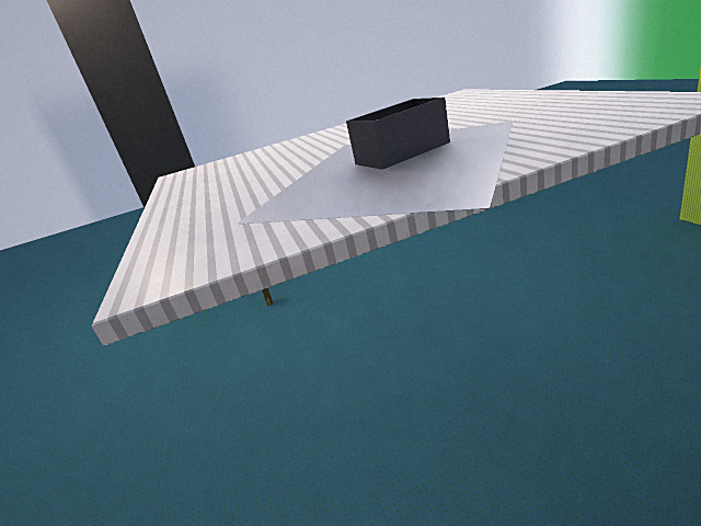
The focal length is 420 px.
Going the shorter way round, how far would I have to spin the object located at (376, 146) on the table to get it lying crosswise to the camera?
32°

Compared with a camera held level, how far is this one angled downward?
26°

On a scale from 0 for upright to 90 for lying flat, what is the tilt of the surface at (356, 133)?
0°

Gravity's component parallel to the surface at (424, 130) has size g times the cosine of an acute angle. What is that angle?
0°

